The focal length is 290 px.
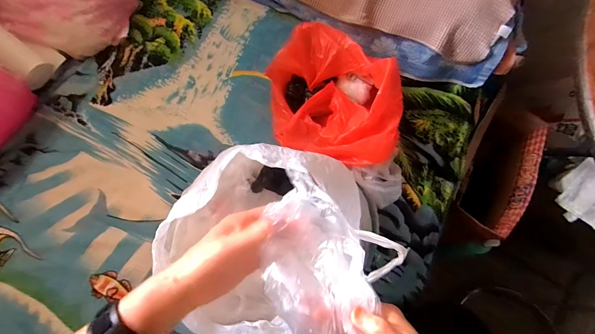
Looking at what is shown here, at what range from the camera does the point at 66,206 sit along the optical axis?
0.573m

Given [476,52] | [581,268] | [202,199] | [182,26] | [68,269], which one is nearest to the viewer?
[202,199]

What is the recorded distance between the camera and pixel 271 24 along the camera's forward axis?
0.723 m

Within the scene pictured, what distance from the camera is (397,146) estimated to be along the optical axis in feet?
2.073

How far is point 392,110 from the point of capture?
569mm

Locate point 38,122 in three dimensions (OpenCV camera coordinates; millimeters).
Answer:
(-559, -95, 618)

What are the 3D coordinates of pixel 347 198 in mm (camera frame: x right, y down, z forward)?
(81, 50, 463)

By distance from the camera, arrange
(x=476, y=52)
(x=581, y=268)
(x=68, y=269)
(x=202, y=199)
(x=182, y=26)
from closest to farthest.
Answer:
(x=202, y=199) < (x=68, y=269) < (x=476, y=52) < (x=182, y=26) < (x=581, y=268)

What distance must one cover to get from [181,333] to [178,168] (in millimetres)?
315

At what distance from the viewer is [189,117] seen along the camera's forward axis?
25.52 inches

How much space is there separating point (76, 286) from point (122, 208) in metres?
0.154

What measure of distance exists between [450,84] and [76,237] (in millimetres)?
864

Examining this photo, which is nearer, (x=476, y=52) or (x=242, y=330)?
(x=242, y=330)

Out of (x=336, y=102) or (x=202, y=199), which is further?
(x=336, y=102)

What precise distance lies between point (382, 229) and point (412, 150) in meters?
0.189

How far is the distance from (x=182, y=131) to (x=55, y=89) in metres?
0.305

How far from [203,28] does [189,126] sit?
259 millimetres

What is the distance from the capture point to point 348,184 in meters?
0.478

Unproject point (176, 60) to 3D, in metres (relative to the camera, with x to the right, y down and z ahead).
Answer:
(-0.285, -0.254, 0.678)

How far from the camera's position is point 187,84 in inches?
26.25

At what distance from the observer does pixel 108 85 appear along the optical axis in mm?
663

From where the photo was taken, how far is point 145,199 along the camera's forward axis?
593mm

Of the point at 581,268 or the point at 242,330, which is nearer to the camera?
the point at 242,330
